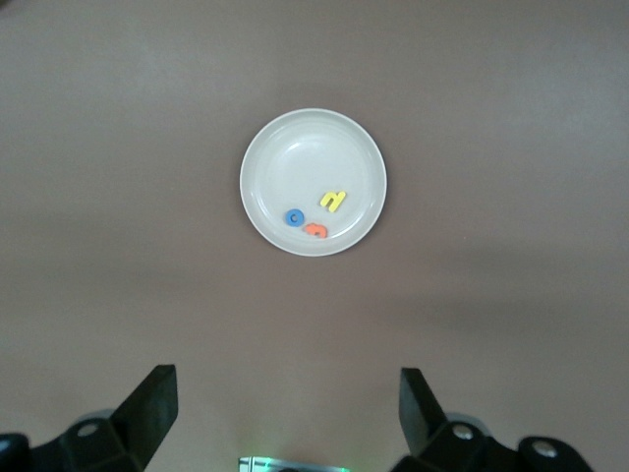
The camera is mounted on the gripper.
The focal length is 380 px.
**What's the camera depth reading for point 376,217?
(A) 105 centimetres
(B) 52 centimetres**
(B) 52 centimetres

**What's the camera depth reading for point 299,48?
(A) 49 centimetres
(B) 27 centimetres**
(A) 49 centimetres

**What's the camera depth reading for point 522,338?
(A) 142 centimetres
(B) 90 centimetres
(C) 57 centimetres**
(C) 57 centimetres

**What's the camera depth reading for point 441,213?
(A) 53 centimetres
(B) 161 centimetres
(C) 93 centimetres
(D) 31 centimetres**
(A) 53 centimetres

